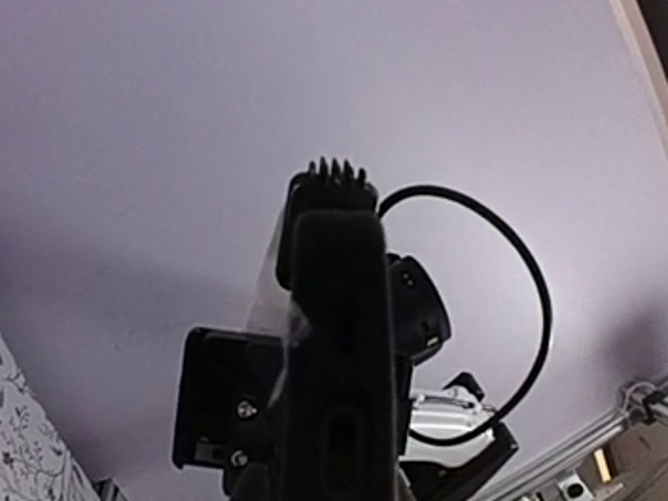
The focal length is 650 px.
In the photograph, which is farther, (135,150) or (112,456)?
(112,456)

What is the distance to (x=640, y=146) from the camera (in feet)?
2.845

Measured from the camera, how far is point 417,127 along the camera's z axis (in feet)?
2.602

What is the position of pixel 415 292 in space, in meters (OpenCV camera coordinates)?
(0.045, 0.023, 0.356)

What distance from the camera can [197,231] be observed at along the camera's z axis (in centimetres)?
76.0

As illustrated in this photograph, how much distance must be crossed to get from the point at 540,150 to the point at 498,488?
0.497 meters

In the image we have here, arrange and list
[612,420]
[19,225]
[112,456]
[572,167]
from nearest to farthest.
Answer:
[19,225] → [112,456] → [572,167] → [612,420]

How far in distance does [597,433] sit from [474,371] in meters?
0.249

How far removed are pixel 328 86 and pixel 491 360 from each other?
0.430 metres

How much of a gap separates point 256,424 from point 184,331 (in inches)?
21.27

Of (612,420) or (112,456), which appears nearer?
(112,456)

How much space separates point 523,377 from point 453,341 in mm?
128

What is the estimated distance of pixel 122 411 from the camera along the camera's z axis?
778 millimetres

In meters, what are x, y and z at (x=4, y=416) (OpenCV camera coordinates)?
(-0.337, 0.182, 0.599)

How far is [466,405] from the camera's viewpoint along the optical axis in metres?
0.547

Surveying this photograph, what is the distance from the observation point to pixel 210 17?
2.363ft

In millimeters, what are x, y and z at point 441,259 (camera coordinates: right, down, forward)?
(139, 13, 830)

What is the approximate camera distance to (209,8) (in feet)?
2.355

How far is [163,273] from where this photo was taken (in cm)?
76.0

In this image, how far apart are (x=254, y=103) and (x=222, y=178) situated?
0.322 ft

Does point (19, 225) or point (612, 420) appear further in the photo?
point (612, 420)

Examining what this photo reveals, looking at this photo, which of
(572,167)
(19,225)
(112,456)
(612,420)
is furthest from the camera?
(612,420)

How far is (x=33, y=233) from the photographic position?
0.718m
